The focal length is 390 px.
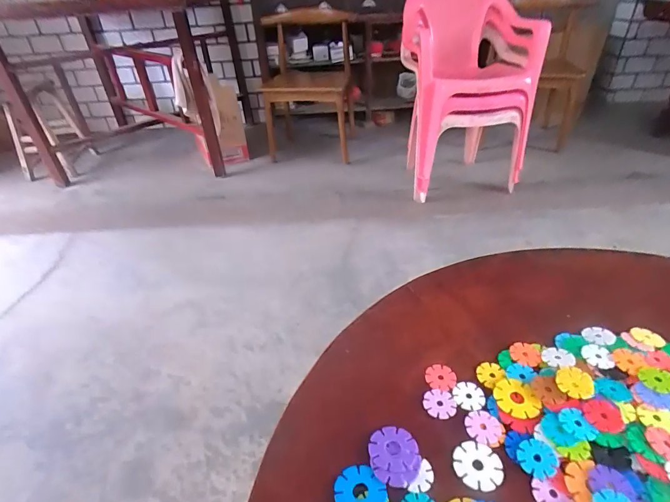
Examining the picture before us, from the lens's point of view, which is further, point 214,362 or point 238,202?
point 238,202

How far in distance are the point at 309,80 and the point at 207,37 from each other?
0.59 metres

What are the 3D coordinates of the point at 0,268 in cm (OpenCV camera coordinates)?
(-127.0, 6.8, 146.5)

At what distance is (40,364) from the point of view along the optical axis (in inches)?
43.97

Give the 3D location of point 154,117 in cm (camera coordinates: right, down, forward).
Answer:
(-97.8, -72.4, 209.1)

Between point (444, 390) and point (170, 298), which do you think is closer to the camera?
point (444, 390)

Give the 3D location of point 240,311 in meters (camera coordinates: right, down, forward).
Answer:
(-0.302, 0.194, 1.239)

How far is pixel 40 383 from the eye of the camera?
1059 mm

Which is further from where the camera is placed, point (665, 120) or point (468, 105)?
point (665, 120)

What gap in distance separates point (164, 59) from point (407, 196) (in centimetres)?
125.9

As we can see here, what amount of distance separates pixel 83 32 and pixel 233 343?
6.500 feet

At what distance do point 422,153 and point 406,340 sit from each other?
137.9 centimetres

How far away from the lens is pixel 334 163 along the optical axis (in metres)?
2.08

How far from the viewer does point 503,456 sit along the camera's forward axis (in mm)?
348

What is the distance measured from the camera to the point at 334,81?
5.978ft

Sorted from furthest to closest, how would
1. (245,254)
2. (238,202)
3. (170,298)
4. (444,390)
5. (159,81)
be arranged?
1. (159,81)
2. (238,202)
3. (245,254)
4. (170,298)
5. (444,390)

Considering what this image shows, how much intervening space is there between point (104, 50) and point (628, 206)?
2562 mm

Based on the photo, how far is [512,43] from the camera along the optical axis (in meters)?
1.65

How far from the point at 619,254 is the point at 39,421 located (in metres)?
1.28

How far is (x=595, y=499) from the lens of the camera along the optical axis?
30.8 cm

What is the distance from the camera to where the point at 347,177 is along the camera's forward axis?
203.0cm

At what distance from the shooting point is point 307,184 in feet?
6.51

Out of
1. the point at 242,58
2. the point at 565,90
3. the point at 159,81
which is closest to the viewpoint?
the point at 565,90
